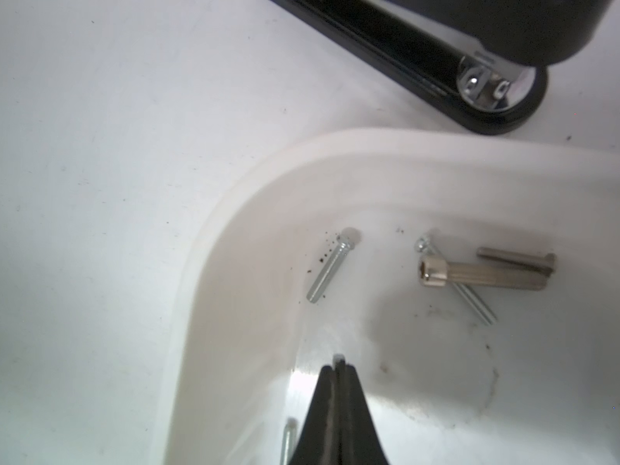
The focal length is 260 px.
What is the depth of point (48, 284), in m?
0.167
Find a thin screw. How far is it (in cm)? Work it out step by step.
Pixel: (347, 244)
Edges: (314, 302), (348, 237)
Apparent span = sqrt((348 - 314)^2 + (302 - 237)^2) = 73 px
Real span: about 3.3 cm
Distance = focal length * real span / apparent span = 260 * 3.3 / 73 = 11.8 cm
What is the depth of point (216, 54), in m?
0.145
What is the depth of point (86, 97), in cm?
16.4
